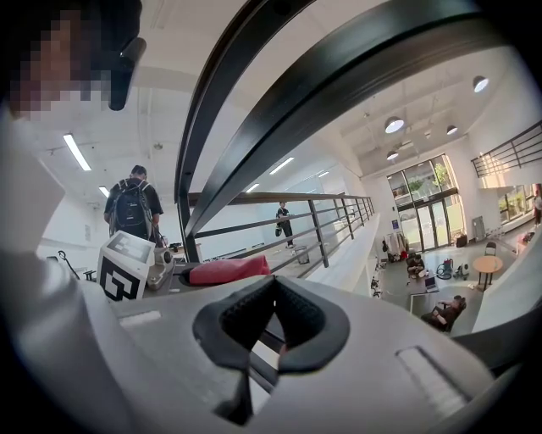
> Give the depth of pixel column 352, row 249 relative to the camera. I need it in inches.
67.5 in
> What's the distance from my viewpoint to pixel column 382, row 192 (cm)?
511.0 cm
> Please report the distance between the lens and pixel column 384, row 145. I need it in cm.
426.2 cm
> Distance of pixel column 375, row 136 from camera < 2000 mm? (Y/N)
N
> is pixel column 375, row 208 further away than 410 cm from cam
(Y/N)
Y
